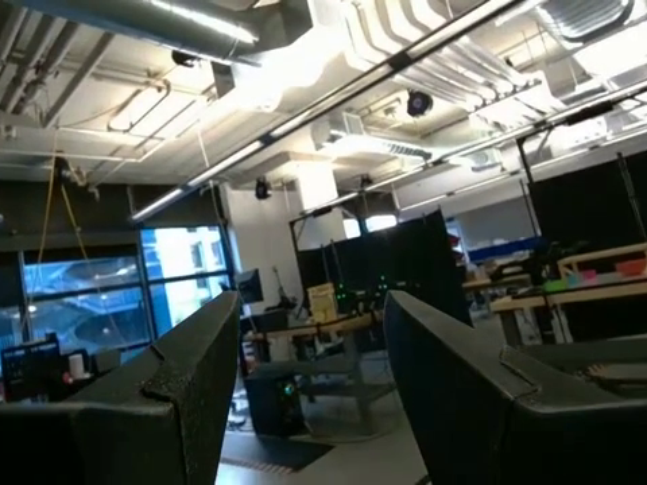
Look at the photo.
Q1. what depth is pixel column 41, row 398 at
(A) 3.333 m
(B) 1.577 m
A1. (A)

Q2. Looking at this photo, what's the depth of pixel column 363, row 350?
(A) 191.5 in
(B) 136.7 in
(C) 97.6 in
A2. (B)

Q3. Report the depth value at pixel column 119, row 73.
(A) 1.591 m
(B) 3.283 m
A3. (B)

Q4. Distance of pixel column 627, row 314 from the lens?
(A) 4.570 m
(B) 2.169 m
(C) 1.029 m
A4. (B)

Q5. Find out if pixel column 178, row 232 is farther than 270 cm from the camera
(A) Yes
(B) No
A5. (A)

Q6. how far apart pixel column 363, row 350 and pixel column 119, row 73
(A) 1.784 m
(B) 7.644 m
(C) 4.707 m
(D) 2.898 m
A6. (D)

